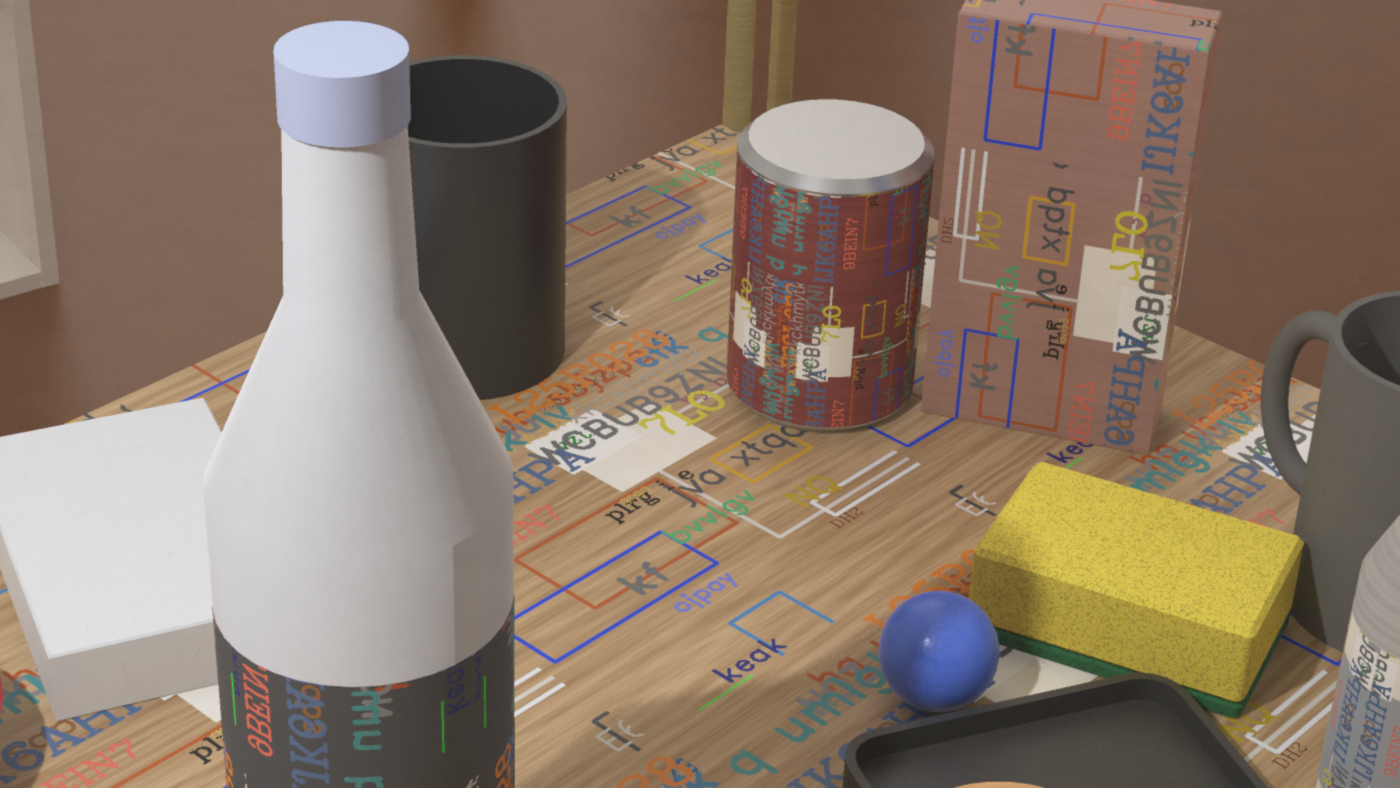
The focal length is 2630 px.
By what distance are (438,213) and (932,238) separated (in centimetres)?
26.1

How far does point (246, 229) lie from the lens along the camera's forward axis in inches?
110.90

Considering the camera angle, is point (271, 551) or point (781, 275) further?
point (781, 275)

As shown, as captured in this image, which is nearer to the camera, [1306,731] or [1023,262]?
[1306,731]

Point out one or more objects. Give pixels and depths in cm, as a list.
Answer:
- ball (938, 651): 84.8 cm
- sponge (1136, 585): 87.5 cm

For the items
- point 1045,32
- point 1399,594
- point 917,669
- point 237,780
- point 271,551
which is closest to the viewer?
point 271,551

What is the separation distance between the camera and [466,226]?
3.226 ft

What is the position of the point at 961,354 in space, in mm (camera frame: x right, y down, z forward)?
(100, -15, 1010)

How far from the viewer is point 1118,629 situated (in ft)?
2.879

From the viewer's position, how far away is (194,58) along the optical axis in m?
3.171

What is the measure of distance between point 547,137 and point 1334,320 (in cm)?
29.5

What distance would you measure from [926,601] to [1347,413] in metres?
0.154

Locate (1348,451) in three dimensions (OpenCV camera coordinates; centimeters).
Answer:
(21.6, 1.9, 87.5)

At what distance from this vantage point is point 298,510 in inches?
24.25

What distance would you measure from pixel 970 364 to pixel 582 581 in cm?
18.5

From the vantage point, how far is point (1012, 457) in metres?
1.004

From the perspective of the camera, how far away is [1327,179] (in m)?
3.004

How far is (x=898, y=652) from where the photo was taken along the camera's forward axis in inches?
33.63
